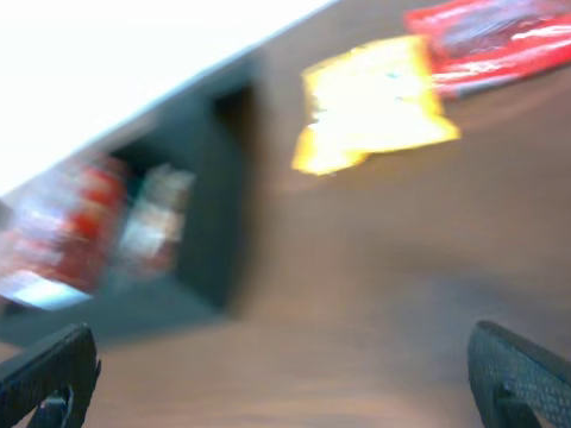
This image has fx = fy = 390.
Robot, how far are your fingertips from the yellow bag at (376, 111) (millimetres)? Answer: 255 millimetres
